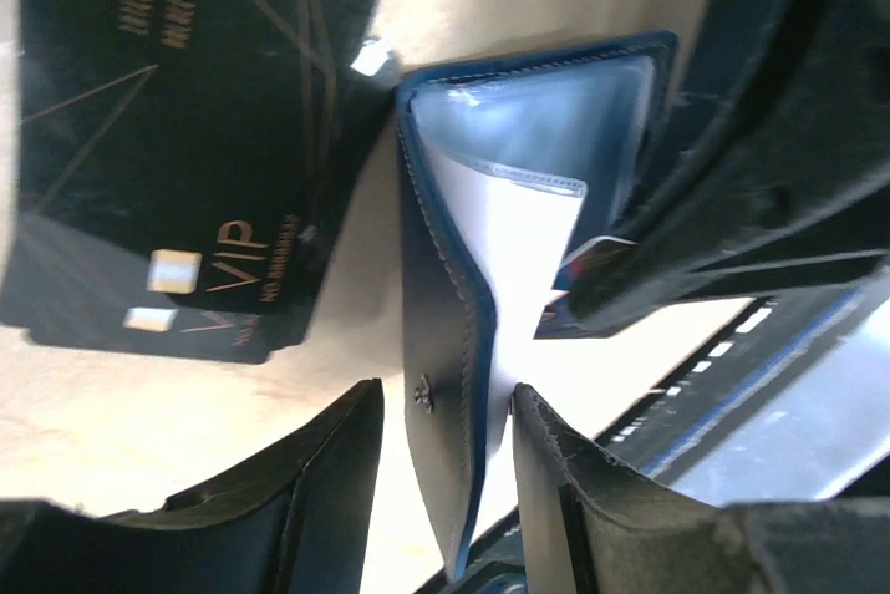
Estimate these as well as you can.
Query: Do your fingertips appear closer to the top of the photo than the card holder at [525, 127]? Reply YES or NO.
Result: NO.
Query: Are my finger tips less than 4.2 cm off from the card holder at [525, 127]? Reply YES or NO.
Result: NO.
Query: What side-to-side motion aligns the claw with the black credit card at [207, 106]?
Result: 4.3 cm left.
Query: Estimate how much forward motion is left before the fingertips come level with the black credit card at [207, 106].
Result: 1.5 cm.
